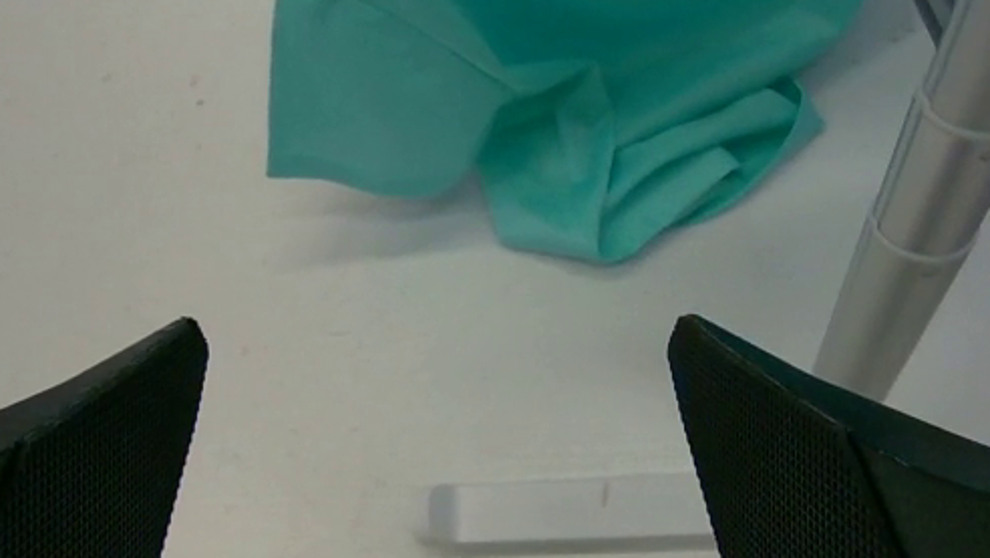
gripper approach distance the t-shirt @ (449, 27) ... 24.9 cm
